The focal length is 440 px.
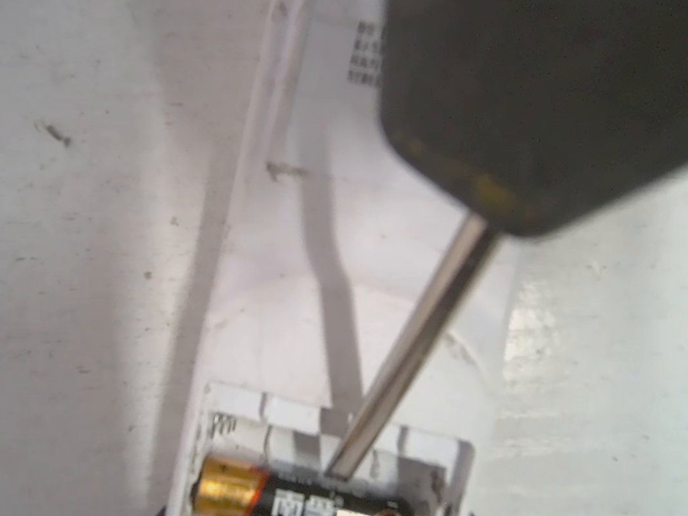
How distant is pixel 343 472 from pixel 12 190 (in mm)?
83

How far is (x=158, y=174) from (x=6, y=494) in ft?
0.241

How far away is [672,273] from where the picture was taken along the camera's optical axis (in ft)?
0.324

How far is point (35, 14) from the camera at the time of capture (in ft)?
0.271

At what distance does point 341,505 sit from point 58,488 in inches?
2.45

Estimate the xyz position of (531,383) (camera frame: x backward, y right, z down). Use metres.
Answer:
(-0.097, 0.039, 0.025)

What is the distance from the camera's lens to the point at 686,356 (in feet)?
0.327

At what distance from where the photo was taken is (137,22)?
85 millimetres

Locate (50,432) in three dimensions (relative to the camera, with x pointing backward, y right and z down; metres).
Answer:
(-0.087, -0.063, 0.035)

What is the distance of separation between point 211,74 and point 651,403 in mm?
112

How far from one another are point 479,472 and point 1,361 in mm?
96

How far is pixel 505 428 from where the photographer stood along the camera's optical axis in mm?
97

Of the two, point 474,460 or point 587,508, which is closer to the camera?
point 474,460

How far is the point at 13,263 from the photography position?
0.084m

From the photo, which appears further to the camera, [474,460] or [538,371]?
[538,371]

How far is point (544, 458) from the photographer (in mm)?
98

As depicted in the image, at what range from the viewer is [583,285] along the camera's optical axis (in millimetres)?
97

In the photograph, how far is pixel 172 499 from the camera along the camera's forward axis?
0.072 metres

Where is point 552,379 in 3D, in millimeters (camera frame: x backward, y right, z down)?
(-97, 43, 24)

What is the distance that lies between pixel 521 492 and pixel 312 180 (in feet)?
0.255

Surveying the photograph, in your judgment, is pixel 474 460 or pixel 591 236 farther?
pixel 591 236
